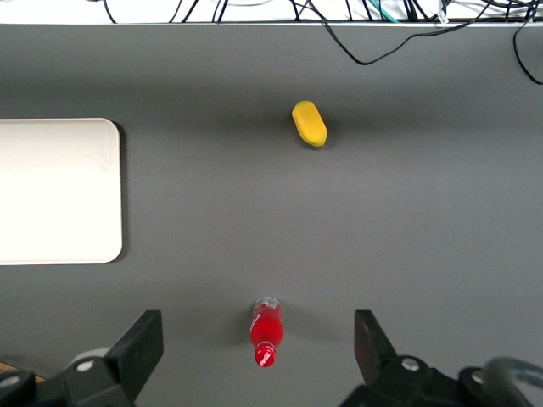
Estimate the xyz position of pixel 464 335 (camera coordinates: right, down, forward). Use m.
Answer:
(0.364, 0.254, 0.624)

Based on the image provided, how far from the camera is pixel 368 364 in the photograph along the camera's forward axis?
0.369 feet

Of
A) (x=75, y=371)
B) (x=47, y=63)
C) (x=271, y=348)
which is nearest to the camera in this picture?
(x=75, y=371)

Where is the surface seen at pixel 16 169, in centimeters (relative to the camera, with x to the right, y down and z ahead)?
(-48.1, -6.4, 60.0)

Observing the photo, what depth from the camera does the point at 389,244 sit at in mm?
618

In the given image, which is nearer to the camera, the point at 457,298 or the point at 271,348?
the point at 271,348

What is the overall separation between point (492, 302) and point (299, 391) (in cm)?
40.9

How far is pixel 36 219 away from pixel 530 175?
0.939 meters

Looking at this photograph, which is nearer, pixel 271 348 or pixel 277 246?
pixel 271 348

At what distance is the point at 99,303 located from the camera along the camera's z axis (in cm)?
60.9

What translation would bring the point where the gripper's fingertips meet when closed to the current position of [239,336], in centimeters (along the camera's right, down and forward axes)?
(-5.8, 19.7, 46.0)

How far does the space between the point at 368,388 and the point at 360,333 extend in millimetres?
47

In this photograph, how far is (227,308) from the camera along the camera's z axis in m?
0.614

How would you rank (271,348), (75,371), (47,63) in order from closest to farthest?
(75,371)
(271,348)
(47,63)

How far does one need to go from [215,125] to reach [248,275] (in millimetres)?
288

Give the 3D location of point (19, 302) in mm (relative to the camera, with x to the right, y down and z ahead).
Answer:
(-478, 185, 606)

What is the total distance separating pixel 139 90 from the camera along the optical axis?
1.977ft

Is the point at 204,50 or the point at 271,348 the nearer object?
the point at 271,348

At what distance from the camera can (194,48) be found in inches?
23.77

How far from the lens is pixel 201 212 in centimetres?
60.9

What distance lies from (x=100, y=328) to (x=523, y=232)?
82.7 cm

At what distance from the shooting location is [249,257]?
613 millimetres

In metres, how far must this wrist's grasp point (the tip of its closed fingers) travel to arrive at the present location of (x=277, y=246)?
0.459

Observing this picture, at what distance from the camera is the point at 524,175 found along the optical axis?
24.44 inches

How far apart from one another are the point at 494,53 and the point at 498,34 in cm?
3.8

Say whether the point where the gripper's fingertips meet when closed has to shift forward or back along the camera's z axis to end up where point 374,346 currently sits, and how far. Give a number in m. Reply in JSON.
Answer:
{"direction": "back", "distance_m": 0.049}

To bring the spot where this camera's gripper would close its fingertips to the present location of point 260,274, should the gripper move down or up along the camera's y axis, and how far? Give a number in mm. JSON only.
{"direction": "down", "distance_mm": 79}
